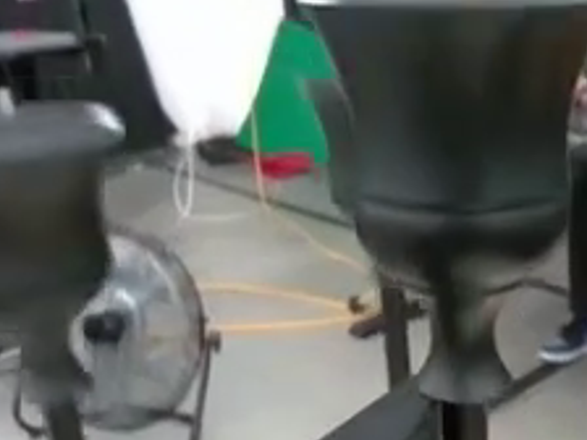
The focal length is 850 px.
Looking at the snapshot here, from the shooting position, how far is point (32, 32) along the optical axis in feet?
10.594

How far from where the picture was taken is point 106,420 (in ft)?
7.706

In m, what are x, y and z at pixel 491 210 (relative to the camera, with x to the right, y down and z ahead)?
(0.023, -0.001, 0.095)

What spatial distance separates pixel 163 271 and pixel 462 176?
2.220 metres

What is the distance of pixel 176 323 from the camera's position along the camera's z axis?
228.1cm

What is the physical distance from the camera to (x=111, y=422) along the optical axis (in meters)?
2.355

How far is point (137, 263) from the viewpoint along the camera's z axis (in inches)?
90.84

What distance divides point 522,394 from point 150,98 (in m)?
3.050

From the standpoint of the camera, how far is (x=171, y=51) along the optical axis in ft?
16.063

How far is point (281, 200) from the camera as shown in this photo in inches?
179.49

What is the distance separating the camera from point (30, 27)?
128.00 inches

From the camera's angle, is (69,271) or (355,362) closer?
(69,271)

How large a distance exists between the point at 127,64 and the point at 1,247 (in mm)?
4732

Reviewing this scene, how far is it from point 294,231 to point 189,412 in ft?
5.488

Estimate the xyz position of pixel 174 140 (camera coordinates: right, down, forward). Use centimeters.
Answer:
(-62.1, -43.6, 498.7)

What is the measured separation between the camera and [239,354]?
285.8cm

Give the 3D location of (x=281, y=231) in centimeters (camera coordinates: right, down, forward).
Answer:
(-3.5, 5.7, 404.7)

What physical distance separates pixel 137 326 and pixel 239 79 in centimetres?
308.4

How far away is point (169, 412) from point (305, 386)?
1.521 feet
